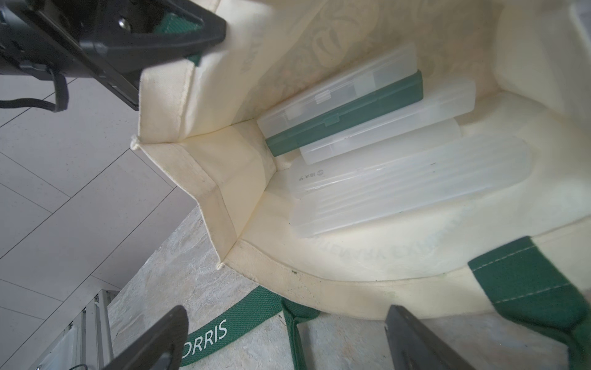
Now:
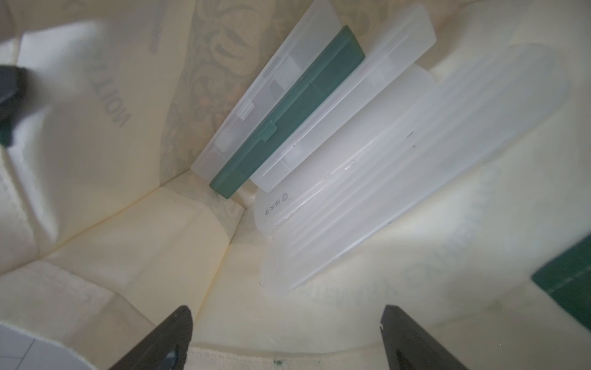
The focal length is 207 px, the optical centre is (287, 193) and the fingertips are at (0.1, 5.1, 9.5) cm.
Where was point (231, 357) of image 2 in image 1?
[266, 257]
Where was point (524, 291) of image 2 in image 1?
[462, 270]
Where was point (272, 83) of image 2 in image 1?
[351, 87]
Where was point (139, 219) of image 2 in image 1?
[222, 144]
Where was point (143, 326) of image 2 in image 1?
[225, 213]
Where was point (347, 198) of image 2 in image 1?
[373, 190]
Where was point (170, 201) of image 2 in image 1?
[237, 139]
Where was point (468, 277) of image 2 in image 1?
[433, 258]
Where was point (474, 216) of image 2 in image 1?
[450, 227]
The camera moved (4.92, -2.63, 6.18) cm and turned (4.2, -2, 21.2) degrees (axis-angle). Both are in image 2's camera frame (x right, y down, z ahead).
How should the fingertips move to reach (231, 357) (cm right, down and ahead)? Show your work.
Same point in image 1: (266, 257)
Lens distortion: small
Corrected for the turn = (266, 257) rotated by (-4.2, 2, -21.2) degrees = (301, 276)
Shift in y = 276 - 357 = -81 px
Pixels from centre = 276 - 193 = 83 px
Depth = (focal length * move down - pixels from centre * move ahead) / shift = (207 * (-2.63) - 83 * 6.18) / (-81) = (-544.41 - 512.94) / (-81) = -1057.35 / (-81) = 13.1 cm
Right of the camera ~ -3.5 cm
Down from the camera ~ 9.6 cm
From the fingertips = (right, down, depth) - fingertips = (-3.5, 9.6, 13.1) - (0.1, 5.1, 9.5) = (-3.6, 4.5, 3.6) cm
Between the fingers? no
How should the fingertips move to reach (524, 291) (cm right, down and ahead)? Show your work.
Same point in image 1: (462, 270)
Lens distortion: small
Corrected for the turn = (462, 270) rotated by (-4.2, 2, -21.2) degrees = (498, 216)
Shift in y = 216 - 291 = -75 px
Pixels from centre = 216 - 193 = 23 px
Depth = (focal length * move down - pixels from centre * move ahead) / shift = (207 * (-2.63) - 23 * 6.18) / (-75) = (-544.41 - 142.14) / (-75) = -686.55 / (-75) = 9.2 cm
Right of the camera ~ 10.6 cm
Down from the camera ~ 4.0 cm
From the fingertips = (right, down, depth) - fingertips = (10.6, 4.0, 9.2) - (0.1, 5.1, 9.5) = (10.5, -1.1, -0.3) cm
Between the fingers? no
